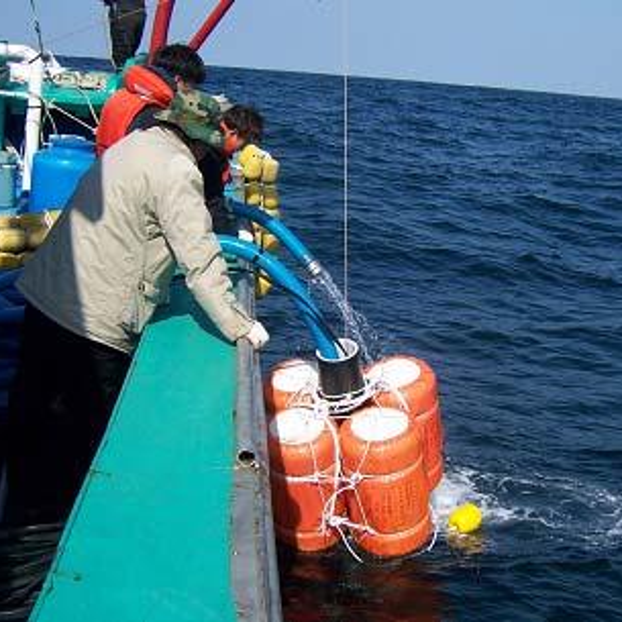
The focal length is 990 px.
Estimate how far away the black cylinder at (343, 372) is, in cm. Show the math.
Edge pixels: (339, 338), (339, 398)
Actual span: about 32.6 cm
Span in the image = 398 - 338 = 60 px
Distance = focal length * actual span / span in the image = 990 * 32.6 / 60 = 537.9 cm
